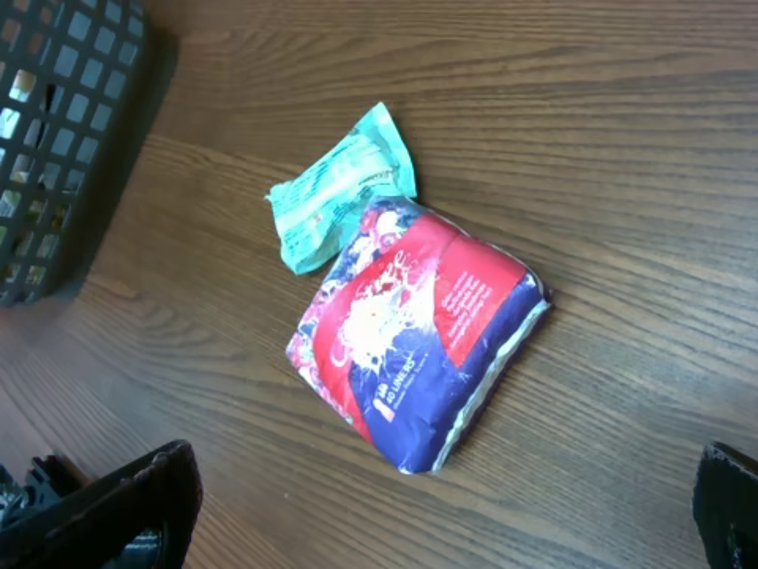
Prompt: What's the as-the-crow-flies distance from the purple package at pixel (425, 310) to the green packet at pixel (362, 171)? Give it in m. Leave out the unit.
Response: 0.128

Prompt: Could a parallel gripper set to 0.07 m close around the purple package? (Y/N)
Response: N

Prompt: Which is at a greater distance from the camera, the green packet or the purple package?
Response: green packet

